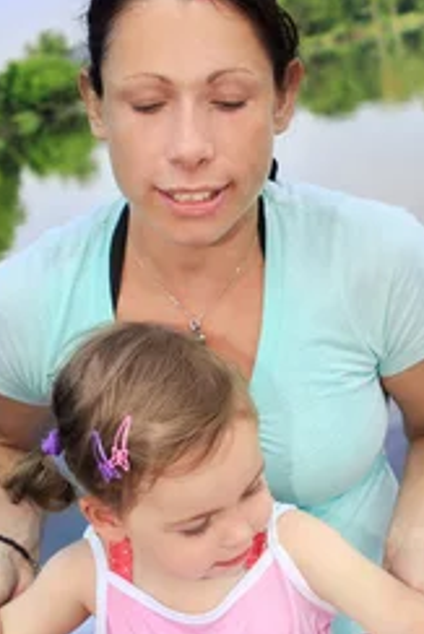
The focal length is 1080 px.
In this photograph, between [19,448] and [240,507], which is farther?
[19,448]

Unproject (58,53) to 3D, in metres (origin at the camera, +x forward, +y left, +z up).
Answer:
(35.74, 4.93, 8.32)

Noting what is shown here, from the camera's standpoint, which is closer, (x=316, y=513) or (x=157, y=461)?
(x=157, y=461)

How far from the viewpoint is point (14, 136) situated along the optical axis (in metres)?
33.5

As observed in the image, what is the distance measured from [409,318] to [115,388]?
23.6 inches

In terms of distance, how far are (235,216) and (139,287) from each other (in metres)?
0.28

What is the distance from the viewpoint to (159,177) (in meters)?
1.78

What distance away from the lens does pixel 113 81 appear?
1836 millimetres

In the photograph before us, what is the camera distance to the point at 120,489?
1.61 meters

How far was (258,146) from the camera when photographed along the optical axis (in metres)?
1.80

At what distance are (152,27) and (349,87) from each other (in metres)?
17.5

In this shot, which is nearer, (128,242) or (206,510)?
(206,510)

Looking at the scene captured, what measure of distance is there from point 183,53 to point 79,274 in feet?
1.56

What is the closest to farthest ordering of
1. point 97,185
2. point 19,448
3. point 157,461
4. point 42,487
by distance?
point 157,461 < point 42,487 < point 19,448 < point 97,185

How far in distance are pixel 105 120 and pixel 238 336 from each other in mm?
440

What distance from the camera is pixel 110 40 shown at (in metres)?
1.85

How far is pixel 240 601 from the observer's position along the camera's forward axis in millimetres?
1654

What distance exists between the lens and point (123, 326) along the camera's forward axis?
1732mm

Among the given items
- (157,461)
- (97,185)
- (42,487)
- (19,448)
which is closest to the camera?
(157,461)

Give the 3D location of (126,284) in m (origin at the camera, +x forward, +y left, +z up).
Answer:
(2.02, 0.16, 0.06)

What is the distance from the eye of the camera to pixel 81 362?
1704mm

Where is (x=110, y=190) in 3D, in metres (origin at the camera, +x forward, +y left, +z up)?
(12.75, 1.18, 1.44)

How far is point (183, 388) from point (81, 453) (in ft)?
0.68
